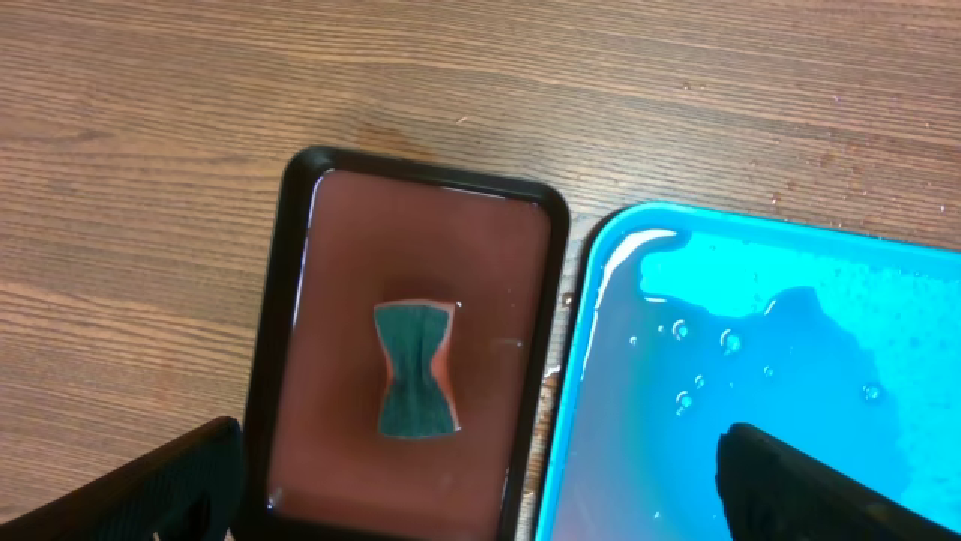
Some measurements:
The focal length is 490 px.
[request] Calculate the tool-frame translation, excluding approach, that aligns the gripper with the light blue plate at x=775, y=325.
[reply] right by 209 mm / down by 114 mm
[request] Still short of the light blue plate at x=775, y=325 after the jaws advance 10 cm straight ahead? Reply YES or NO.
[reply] YES
